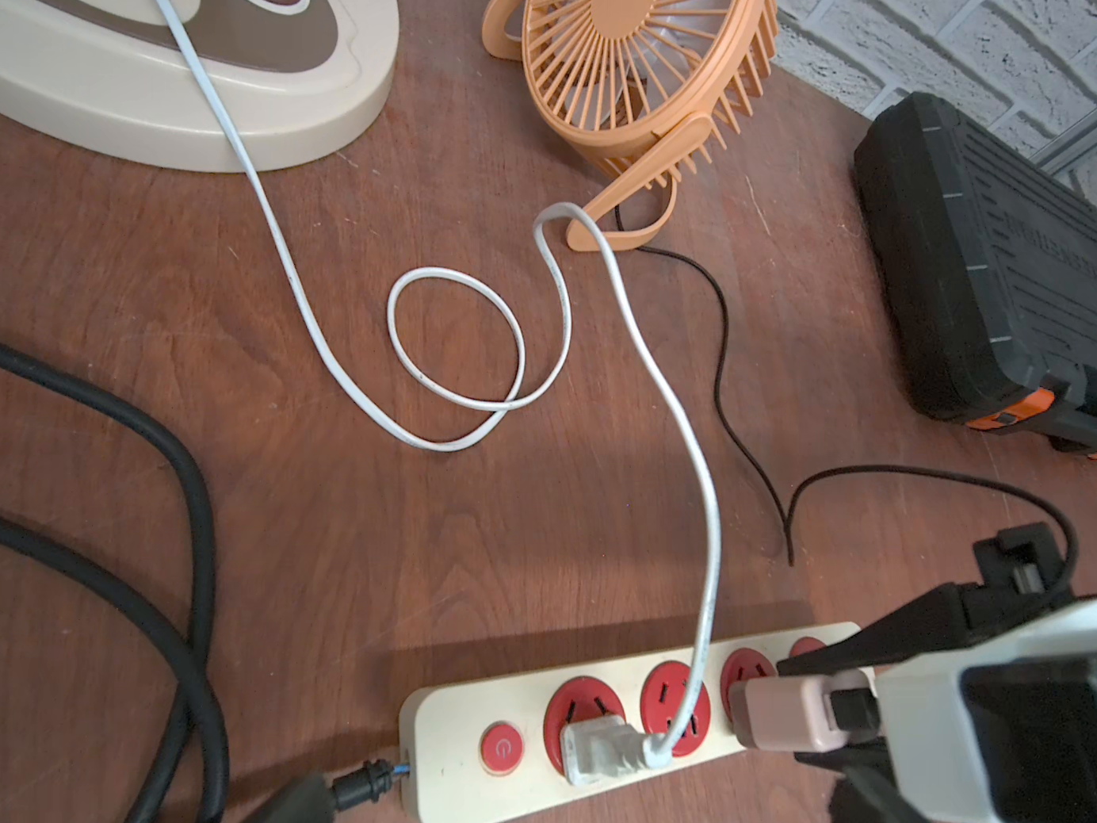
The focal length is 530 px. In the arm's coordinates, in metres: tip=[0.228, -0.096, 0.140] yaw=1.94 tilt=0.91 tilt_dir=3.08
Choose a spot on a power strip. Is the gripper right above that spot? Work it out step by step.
Power strip: at (482, 779)
Going straight down, the gripper lands at: (440, 738)
Offset right in the picture ≈ 0.016 m
Offset up in the picture ≈ -0.012 m
Picture right, in the arm's axes = (cos(yaw), sin(yaw)) = (cos(1.94), sin(1.94)) = (-0.361, 0.933)
Picture up, in the arm's axes = (-sin(yaw), cos(yaw)) = (-0.933, -0.361)
Move = offset right * picture right + offset up * picture up = 0.016 * (-0.361, 0.933) + (-0.012) * (-0.933, -0.361) = (0.005, 0.019) m
Goal = tip + move = (0.228, -0.096) + (0.005, 0.019) = (0.233, -0.077) m
Distance to move = sqrt(0.005^2 + 0.019^2) = 0.01965 m
Lined up (within 0.02 m)? 0.01965 < 0.02, so yes
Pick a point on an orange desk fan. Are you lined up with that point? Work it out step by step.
Orange desk fan: at (635, 69)
Going straight down, the gripper lands at: (440, 738)
Offset right in the picture ≈ 0.058 m
Offset up in the picture ≈ 0.284 m
Picture right, in the arm's axes = (cos(yaw), sin(yaw)) = (cos(1.94), sin(1.94)) = (-0.361, 0.933)
Picture up, in the arm's axes = (-sin(yaw), cos(yaw)) = (-0.933, -0.361)
Move = offset right * picture right + offset up * picture up = 0.058 * (-0.361, 0.933) + 0.284 * (-0.933, -0.361) = (-0.286, -0.048) m
Goal = tip + move = (0.228, -0.096) + (-0.286, -0.048) = (-0.058, -0.144) m
Distance to move = sqrt((-0.286)^2 + (-0.048)^2) = 0.290 m
Lined up (within 0.02 m)? 0.290 >= 0.02, so no
